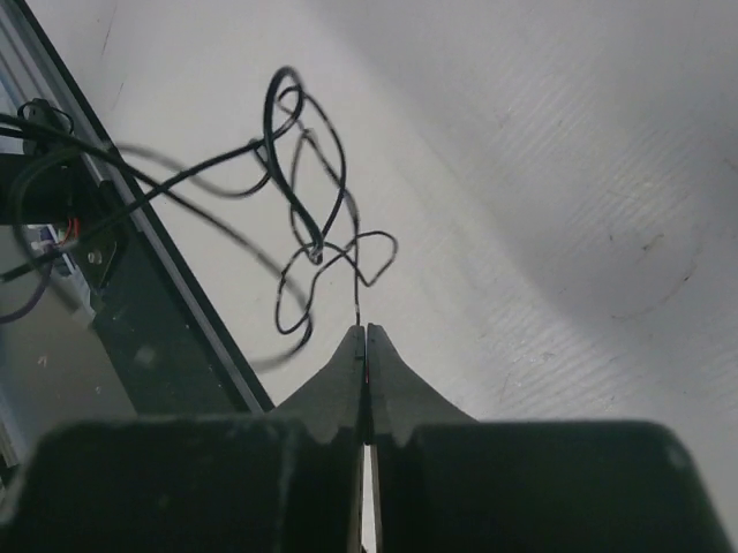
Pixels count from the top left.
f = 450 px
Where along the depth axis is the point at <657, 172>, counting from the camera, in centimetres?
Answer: 16.3 centimetres.
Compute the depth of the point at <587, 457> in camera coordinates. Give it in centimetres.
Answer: 3.2 centimetres.
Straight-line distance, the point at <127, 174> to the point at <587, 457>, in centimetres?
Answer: 42.1 centimetres.
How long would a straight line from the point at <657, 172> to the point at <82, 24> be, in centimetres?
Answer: 45.5 centimetres.
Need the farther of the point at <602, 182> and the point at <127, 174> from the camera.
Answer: The point at <127, 174>.
